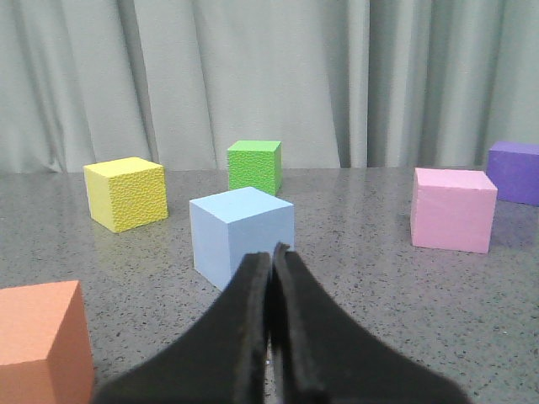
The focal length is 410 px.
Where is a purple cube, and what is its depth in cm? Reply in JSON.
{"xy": [514, 162], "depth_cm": 47.8}
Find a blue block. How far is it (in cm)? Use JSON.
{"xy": [238, 222], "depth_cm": 28.9}
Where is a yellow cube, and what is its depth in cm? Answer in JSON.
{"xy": [126, 189], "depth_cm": 41.6}
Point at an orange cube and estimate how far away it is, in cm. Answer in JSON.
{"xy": [45, 351], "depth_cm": 16.0}
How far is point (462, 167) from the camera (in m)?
0.64
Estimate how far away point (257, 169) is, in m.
0.51
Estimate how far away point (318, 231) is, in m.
0.42
